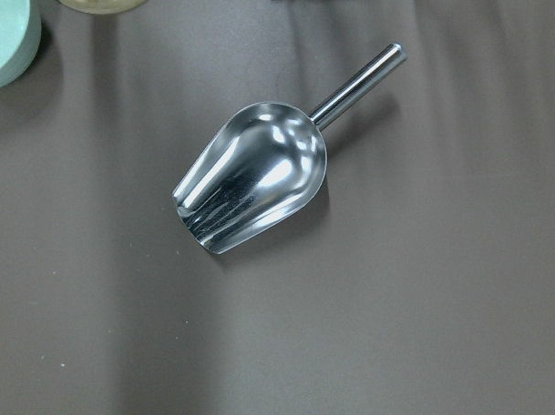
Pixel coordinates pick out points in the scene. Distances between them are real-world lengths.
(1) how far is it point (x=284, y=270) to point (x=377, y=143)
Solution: 14 cm
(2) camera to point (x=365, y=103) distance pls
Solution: 39 cm
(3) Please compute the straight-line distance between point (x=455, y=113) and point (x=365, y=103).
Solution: 8 cm
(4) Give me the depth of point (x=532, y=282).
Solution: 37 cm
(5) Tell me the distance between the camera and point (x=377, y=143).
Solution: 39 cm
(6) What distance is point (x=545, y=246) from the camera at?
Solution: 37 cm
